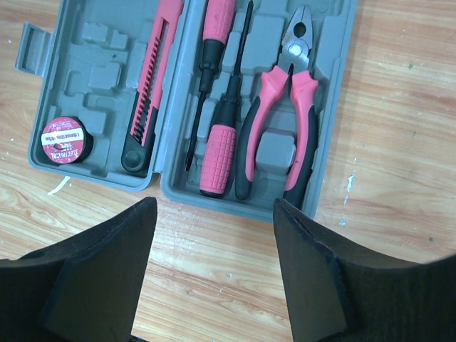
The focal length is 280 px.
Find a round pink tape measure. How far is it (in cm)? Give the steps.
Location: (67, 142)
Edges: (49, 121), (80, 160)
Size in pixels = √((80 - 49)² + (160 - 121)²) = 50 px
Actual size ≈ 4.5 cm
Distance = focal length × actual size / size in pixels = 280 × 4.5 / 50 = 25.2 cm
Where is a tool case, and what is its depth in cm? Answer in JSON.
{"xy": [87, 62], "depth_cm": 25.5}
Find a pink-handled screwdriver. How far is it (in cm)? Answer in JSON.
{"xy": [221, 10], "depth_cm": 22.0}
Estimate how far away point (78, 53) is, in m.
0.257
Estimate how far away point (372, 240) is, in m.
0.216
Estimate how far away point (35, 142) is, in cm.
24.8
